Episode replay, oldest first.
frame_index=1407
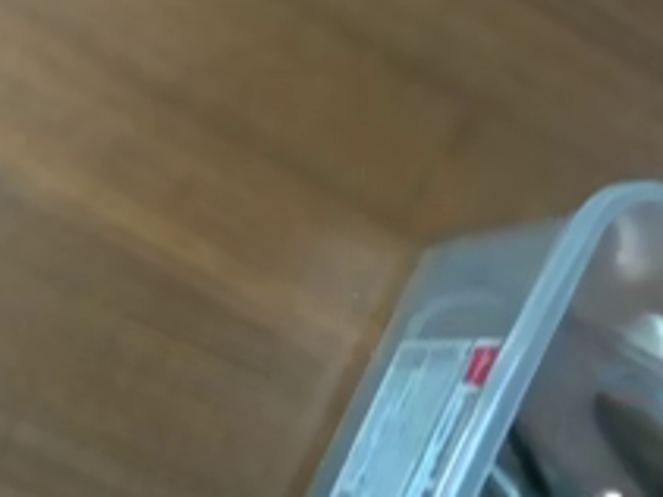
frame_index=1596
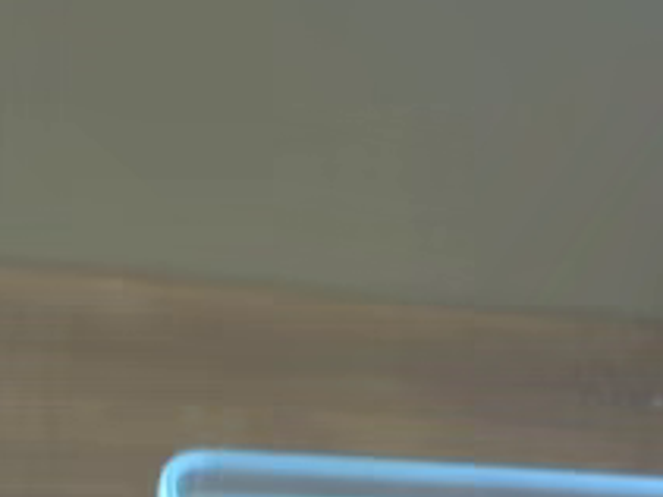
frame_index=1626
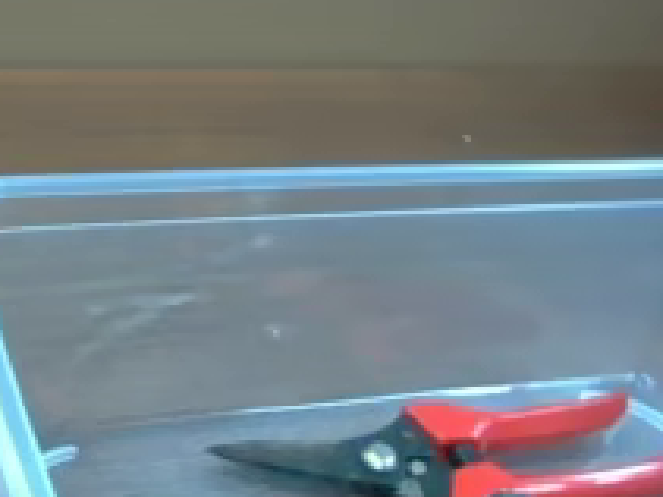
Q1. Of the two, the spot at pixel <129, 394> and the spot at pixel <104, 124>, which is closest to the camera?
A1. the spot at pixel <129, 394>

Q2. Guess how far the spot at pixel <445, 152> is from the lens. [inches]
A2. 25.1in

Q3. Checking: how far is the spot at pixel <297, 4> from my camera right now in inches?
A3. 27.3in

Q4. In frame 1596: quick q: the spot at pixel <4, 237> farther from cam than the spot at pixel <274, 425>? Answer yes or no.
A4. yes

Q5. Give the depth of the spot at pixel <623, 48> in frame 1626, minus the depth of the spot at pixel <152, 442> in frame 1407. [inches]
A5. 20.4in

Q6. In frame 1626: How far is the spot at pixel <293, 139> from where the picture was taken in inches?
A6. 23.8in

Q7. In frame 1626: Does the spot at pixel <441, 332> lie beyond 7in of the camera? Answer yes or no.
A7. yes

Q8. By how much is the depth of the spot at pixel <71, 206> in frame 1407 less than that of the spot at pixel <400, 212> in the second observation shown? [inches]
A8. 15.4in

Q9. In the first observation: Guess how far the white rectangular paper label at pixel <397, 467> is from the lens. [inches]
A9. 11.7in

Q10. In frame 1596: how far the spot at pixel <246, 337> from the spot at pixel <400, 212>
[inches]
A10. 5.8in

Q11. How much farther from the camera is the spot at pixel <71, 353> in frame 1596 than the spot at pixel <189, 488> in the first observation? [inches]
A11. 9.2in

